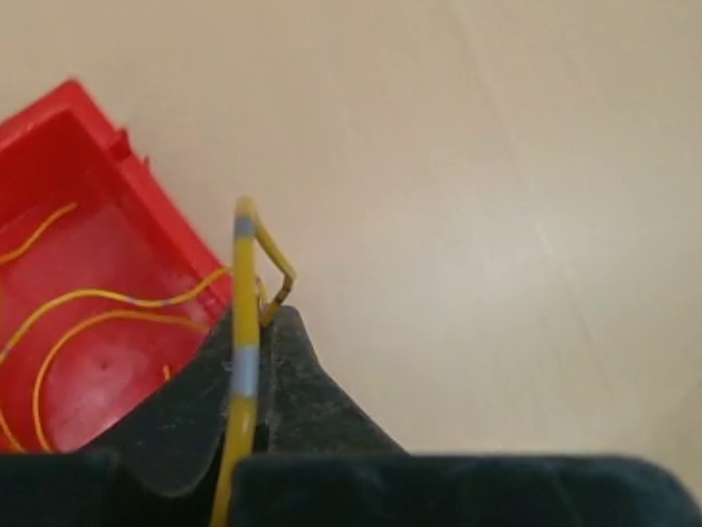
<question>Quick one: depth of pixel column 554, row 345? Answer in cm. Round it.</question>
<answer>39</answer>
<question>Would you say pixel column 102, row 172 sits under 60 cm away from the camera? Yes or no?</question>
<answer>Yes</answer>
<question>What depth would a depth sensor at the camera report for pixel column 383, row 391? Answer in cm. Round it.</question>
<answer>36</answer>
